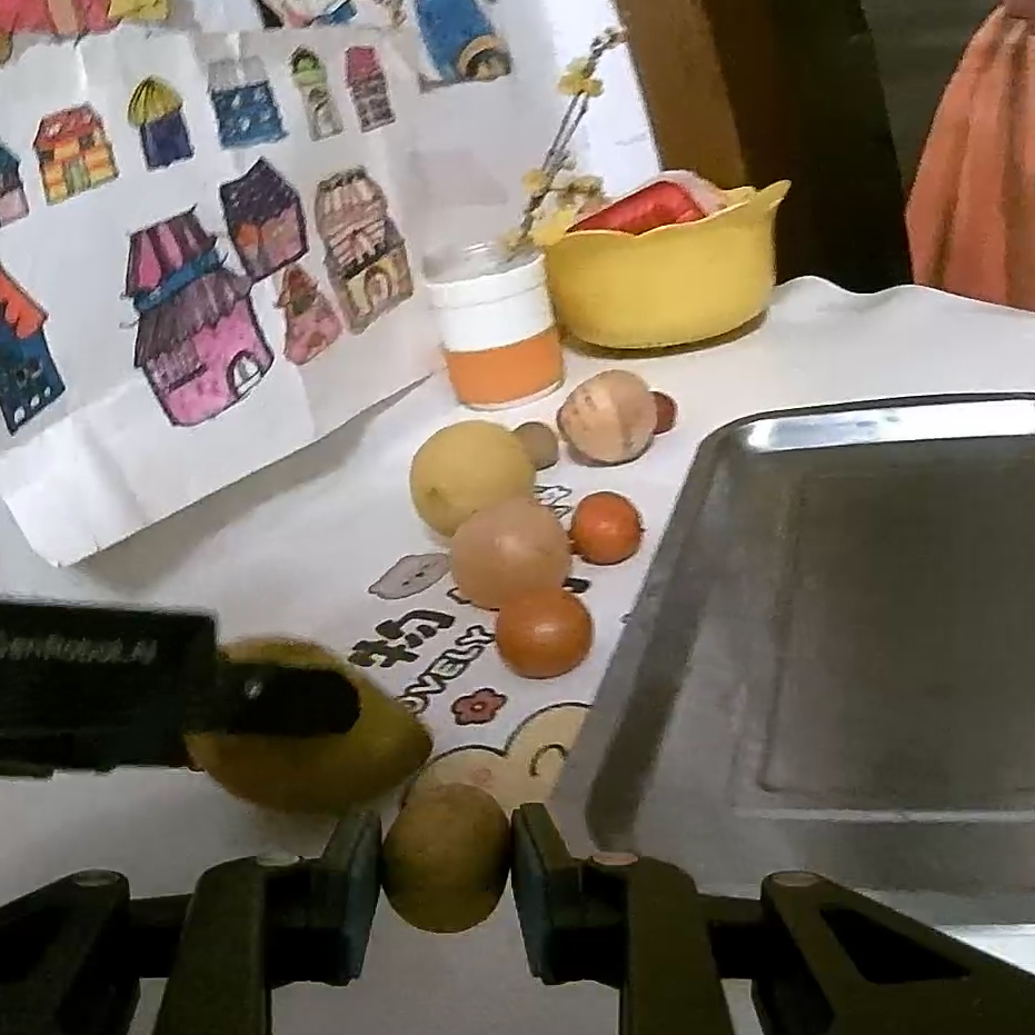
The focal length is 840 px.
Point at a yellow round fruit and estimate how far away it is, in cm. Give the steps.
Pixel: (476, 464)
Opposite edges: (412, 501), (521, 443)
Apparent size = √((521 − 412)² + (501 − 443)²) = 123 px
True size ≈ 5.5 cm
Distance from the camera = focal length × true size / apparent size = 840 × 5.5 / 123 = 37.6 cm
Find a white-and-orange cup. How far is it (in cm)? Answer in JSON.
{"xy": [494, 308], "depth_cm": 50.8}
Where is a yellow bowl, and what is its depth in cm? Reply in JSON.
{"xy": [679, 284], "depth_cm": 50.7}
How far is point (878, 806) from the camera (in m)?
0.20
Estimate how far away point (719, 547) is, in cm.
32.4
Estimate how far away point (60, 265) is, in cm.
35.1
